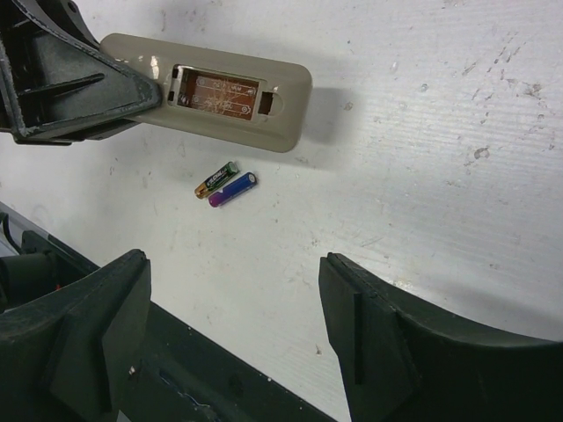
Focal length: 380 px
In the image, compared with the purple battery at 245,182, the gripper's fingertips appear lower.
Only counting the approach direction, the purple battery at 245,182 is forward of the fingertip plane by 11.0 centimetres.
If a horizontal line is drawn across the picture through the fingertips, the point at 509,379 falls below it.
